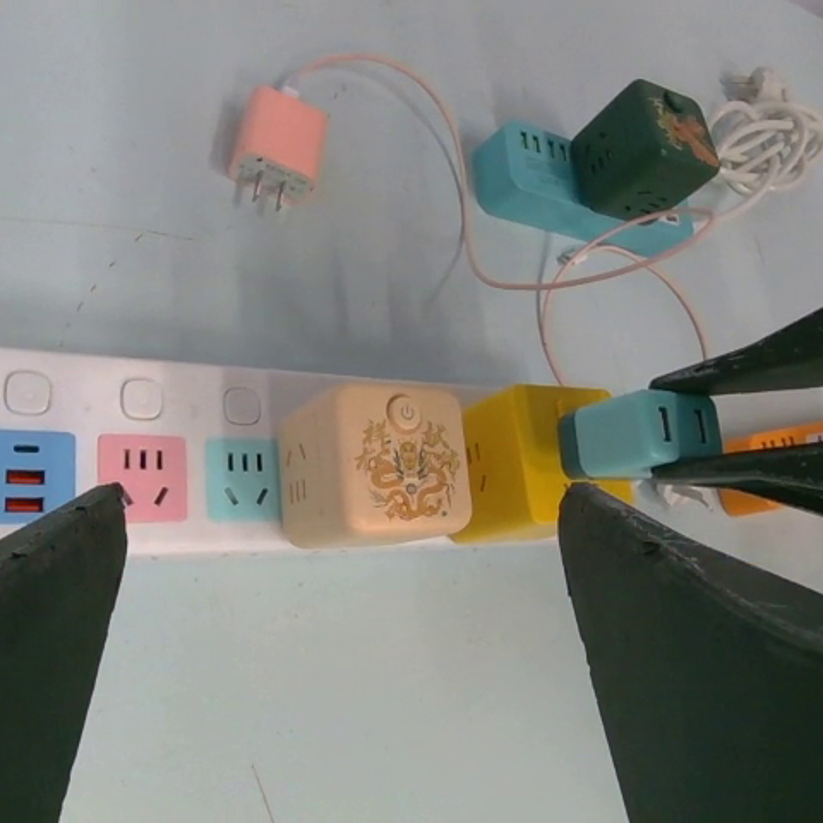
1. Measure the width of the beige cube plug from the image. Measure in m. No need to be exact. Return JSON.
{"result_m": 0.07}
2. closer to camera: the yellow cube adapter or the beige cube plug? Return JSON.
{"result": "beige cube plug"}
3. Tell me the distance from the viewpoint to the white power strip. Measure in m. No need to be exact. Return JSON.
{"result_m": 0.27}
